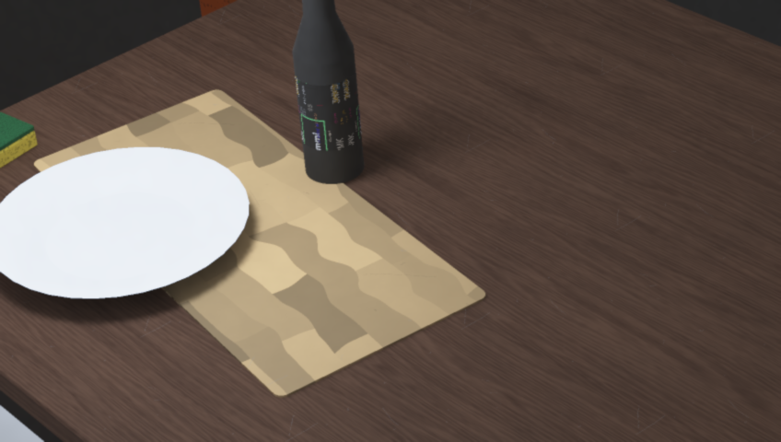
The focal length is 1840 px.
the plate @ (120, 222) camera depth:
1.8 m
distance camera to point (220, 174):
1.8 m
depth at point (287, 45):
2.1 m
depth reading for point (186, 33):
2.1 m
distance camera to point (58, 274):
1.7 m
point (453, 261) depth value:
1.7 m
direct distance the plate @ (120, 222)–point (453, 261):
0.3 m
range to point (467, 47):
2.1 m
